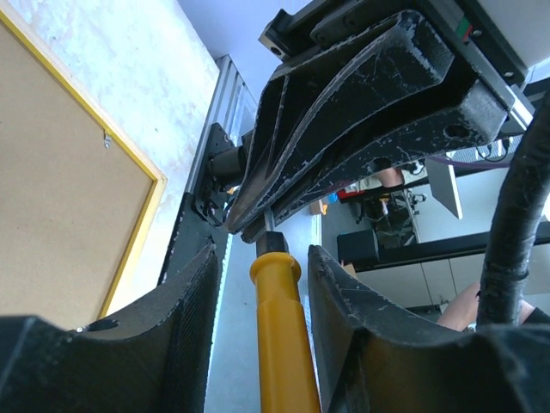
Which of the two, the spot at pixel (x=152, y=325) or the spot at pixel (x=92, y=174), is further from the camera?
the spot at pixel (x=92, y=174)
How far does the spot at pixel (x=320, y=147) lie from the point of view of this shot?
approximately 15.1 cm
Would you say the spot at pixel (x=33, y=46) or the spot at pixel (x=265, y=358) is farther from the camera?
the spot at pixel (x=33, y=46)
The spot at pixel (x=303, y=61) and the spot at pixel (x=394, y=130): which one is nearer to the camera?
the spot at pixel (x=394, y=130)
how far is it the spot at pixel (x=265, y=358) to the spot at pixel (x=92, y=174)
approximately 36.0 cm
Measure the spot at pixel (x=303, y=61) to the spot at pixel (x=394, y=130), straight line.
approximately 5.2 cm
